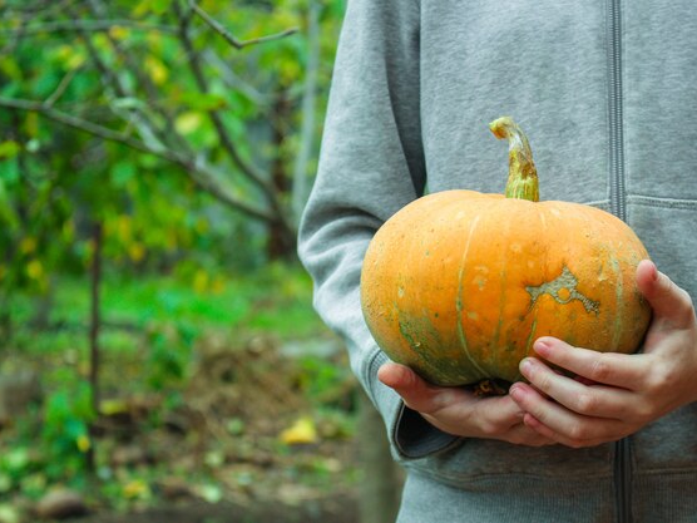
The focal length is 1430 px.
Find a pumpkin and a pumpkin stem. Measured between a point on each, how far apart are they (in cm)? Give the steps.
Pumpkin: at (499, 277), depth: about 90.3 cm
Pumpkin stem: at (518, 161), depth: about 95.3 cm
Gap in the image plane: about 7.9 cm
Depth gap = 95.3 - 90.3 = 5.0 cm
Total distance = sqrt(gap in the image plane^2 + depth gap^2) = sqrt(7.9^2 + 5.0^2) = 9.3 cm
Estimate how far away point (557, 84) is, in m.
1.065
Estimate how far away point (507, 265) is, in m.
0.905
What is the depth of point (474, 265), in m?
0.907
